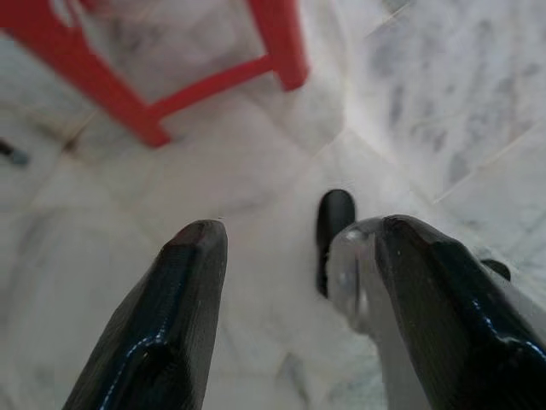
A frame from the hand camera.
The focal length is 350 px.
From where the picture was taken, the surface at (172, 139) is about 70 centimetres away.
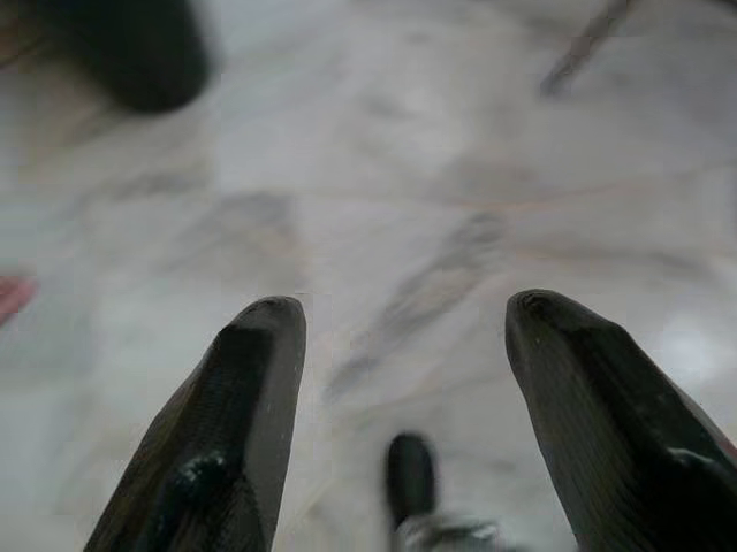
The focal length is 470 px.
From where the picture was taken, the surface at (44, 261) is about 81 centimetres away.
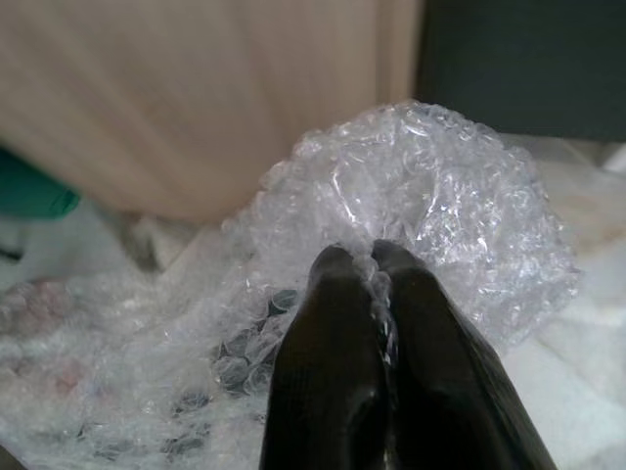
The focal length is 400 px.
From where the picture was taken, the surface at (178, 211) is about 76 centimetres away.
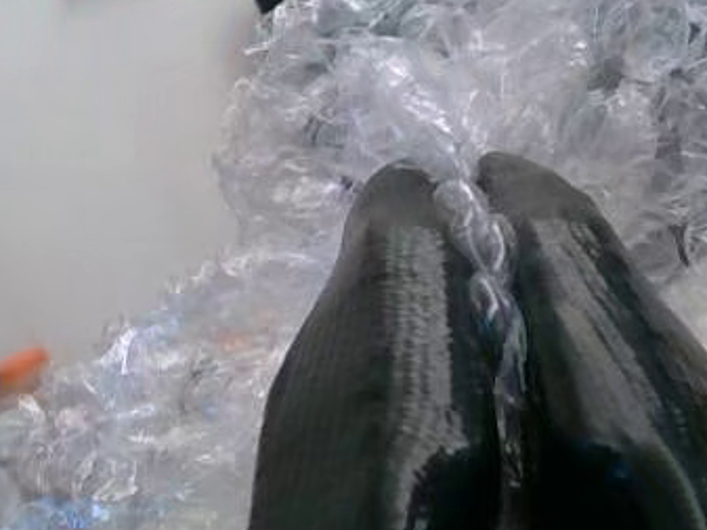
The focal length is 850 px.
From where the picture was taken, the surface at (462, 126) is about 11 centimetres away.
